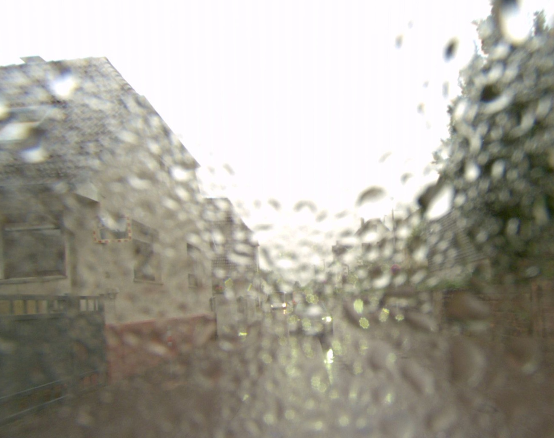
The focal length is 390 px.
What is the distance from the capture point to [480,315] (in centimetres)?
988

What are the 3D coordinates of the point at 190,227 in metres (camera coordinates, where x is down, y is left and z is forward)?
(0.37, 2.69, 13.10)

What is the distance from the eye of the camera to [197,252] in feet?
45.2

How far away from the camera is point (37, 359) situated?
5.55m

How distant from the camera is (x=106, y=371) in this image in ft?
22.9

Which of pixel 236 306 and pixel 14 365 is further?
pixel 236 306

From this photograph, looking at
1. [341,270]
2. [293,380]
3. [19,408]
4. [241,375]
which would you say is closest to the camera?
[19,408]

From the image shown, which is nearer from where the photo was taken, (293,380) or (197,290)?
(293,380)

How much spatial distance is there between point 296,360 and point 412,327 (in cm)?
696

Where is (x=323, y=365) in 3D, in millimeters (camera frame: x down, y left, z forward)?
(3507, -1149, 8873)

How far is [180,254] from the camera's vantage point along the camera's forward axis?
11.8 metres

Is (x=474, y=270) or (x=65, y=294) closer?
(x=65, y=294)

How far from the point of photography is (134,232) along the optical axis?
31.1 ft

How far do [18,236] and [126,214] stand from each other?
6.32ft

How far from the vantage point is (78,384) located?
6.28 meters

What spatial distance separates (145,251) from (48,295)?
111 inches

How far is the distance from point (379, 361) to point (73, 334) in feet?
20.6

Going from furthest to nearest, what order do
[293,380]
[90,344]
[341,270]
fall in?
[341,270] > [293,380] > [90,344]

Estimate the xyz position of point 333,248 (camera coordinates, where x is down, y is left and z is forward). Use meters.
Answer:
(4.50, -8.68, 58.08)

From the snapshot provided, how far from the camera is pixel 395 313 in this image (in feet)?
79.4

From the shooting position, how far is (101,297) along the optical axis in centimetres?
743

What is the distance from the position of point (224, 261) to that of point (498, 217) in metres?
20.9

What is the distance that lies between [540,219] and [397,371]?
4324mm
